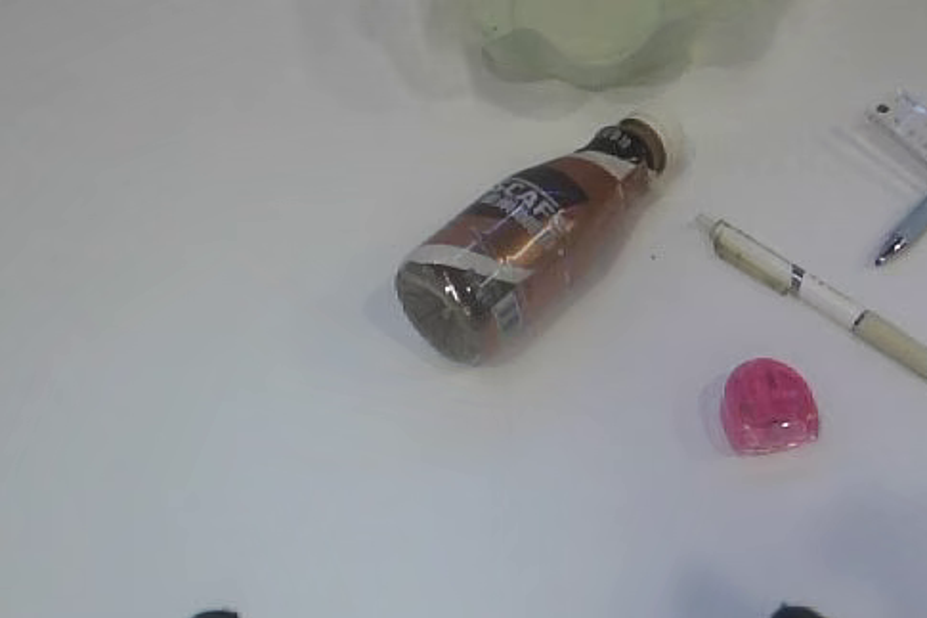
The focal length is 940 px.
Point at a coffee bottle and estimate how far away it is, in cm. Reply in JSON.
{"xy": [520, 234], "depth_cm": 41.4}
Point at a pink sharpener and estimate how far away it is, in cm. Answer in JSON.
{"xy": [769, 402], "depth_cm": 40.6}
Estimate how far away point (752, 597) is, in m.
0.38
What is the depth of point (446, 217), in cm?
49.8
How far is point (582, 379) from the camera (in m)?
0.44
